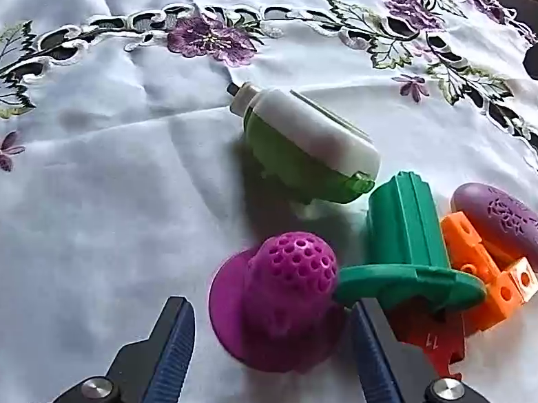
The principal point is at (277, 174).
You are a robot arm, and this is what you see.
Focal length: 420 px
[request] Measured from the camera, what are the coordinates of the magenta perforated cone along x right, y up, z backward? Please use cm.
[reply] (0.3, -3.5, -13.8)
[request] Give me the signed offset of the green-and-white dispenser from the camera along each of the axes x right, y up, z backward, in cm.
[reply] (1.5, 1.8, -16.6)
